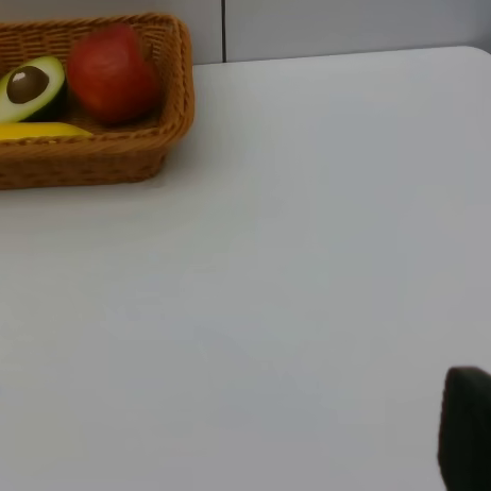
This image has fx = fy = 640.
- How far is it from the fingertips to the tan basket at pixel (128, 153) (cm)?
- 38.3 centimetres
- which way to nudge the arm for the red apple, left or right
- left
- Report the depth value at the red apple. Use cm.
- 53.3 centimetres
